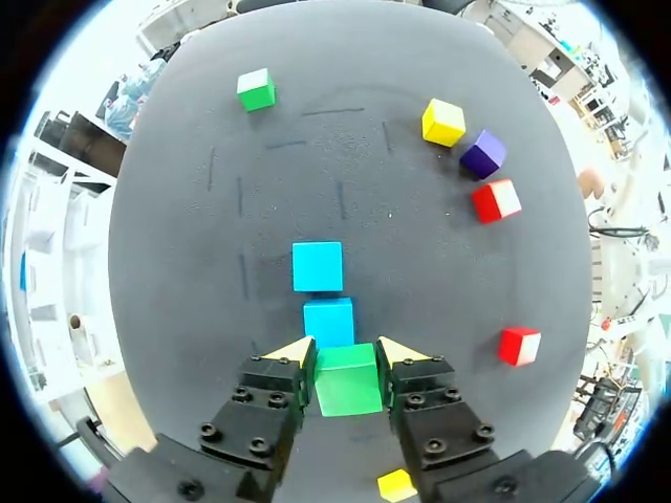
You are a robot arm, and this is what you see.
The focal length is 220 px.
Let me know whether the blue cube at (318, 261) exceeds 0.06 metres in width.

no

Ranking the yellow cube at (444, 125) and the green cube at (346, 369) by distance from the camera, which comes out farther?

the yellow cube

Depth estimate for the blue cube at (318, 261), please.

0.134 metres

